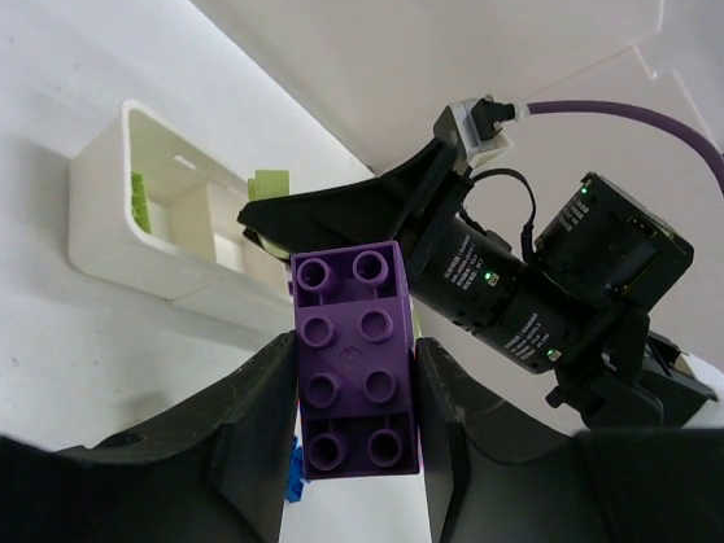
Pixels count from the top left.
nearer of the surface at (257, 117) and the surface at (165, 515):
The surface at (165, 515)
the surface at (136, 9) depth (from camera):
46.7 centimetres
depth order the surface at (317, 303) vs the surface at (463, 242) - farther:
The surface at (463, 242)
